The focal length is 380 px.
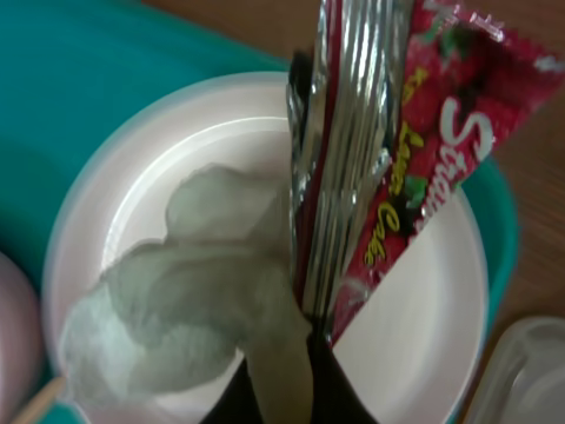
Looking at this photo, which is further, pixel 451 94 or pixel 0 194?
pixel 0 194

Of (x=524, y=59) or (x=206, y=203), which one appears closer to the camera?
(x=524, y=59)

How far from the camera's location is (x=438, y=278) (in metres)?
0.17

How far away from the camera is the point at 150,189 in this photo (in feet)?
0.59

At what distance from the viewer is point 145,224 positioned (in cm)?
18.3

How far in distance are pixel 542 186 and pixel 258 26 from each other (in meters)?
0.16

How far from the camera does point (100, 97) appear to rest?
0.619ft

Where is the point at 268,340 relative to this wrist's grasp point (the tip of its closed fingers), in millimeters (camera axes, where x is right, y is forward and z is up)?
(-4, -7, 5)

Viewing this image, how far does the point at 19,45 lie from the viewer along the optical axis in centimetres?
18.9

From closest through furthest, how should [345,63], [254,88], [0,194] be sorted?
[345,63], [254,88], [0,194]

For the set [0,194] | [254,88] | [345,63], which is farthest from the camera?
[0,194]

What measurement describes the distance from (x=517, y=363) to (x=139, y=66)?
23.3 centimetres

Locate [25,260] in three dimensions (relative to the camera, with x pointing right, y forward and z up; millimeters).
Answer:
(-126, 188, -24)

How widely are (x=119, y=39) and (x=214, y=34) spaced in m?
0.05

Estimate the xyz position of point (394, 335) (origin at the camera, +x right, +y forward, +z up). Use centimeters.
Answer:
(5.4, 18.1, -5.9)

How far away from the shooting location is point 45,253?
0.19 meters

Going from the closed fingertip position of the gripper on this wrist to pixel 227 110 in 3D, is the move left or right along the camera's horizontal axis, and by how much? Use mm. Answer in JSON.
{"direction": "left", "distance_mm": 26}

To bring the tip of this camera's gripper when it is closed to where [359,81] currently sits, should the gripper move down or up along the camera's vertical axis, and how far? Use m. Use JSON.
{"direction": "up", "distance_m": 0.065}

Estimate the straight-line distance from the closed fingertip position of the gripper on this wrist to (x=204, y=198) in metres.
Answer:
0.10

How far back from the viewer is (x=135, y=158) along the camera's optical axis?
17.2 centimetres

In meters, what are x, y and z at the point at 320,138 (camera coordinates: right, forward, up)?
(0.009, 0.090, 0.017)

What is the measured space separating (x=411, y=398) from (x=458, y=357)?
0.095 ft

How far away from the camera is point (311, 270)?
94 millimetres

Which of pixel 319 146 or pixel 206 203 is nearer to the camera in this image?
pixel 319 146

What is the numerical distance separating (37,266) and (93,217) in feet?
0.15

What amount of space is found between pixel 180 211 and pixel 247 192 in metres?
0.03

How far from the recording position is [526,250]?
0.618 feet
